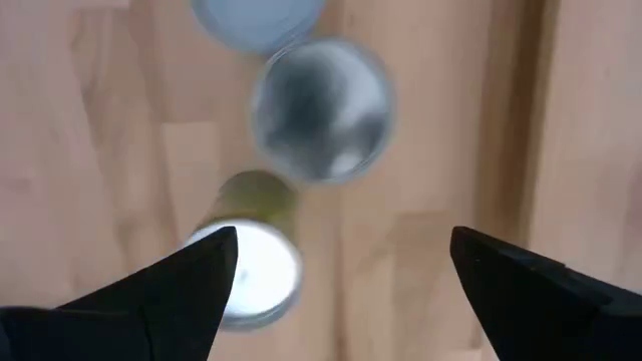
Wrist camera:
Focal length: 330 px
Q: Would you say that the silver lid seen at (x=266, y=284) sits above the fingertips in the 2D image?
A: nope
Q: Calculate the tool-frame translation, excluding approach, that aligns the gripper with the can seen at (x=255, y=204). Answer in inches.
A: 1.9 inches to the left, then 0.9 inches down
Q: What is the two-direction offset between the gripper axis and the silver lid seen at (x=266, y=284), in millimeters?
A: 39 millimeters to the left, then 55 millimeters down
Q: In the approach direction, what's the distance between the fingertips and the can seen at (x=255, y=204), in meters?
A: roughly 0.079 meters
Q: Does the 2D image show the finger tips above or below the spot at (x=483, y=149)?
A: below
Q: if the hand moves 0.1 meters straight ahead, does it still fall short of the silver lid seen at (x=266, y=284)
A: nope
